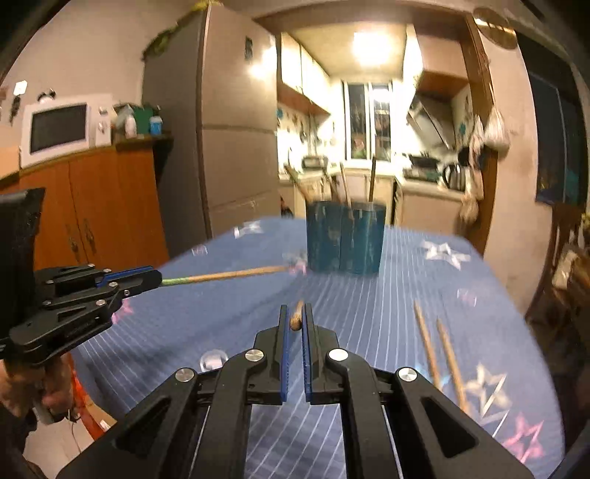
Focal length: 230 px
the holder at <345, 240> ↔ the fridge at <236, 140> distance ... 78.5 centimeters
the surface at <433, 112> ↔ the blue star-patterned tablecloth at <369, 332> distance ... 215.4 centimeters
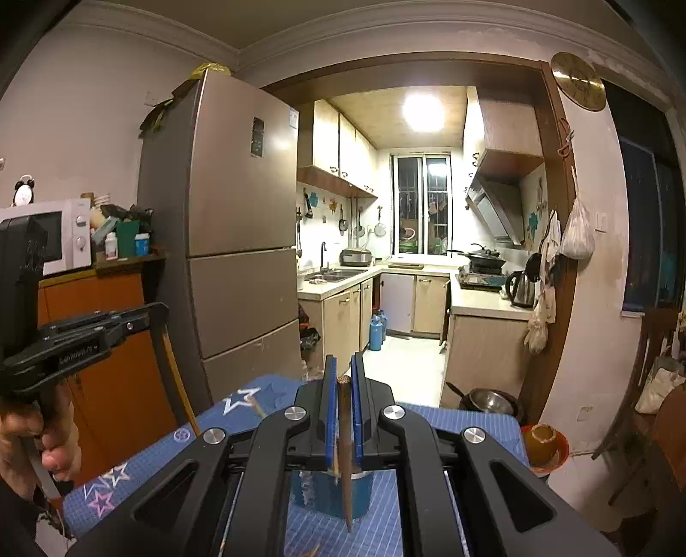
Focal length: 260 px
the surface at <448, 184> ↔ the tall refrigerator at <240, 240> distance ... 290.9 centimeters
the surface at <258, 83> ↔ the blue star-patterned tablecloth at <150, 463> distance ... 191.2 centimeters
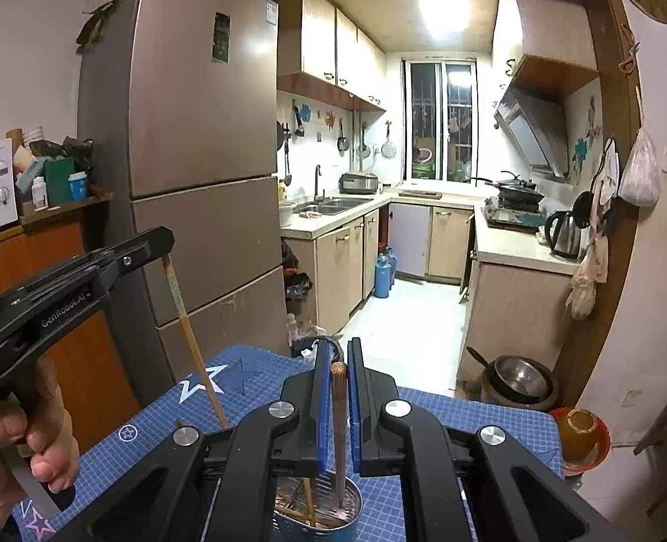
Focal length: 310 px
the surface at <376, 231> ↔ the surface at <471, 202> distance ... 92.4 centimeters
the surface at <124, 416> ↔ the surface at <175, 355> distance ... 43.3 centimeters
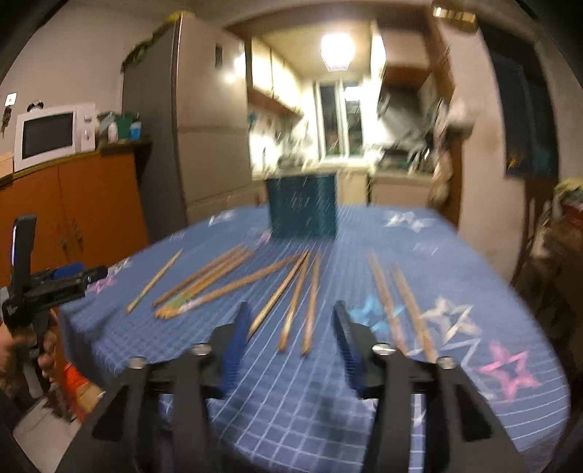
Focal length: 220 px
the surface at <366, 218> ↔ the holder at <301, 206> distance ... 24.6 centimeters
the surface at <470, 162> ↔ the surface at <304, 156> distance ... 269.2 centimeters
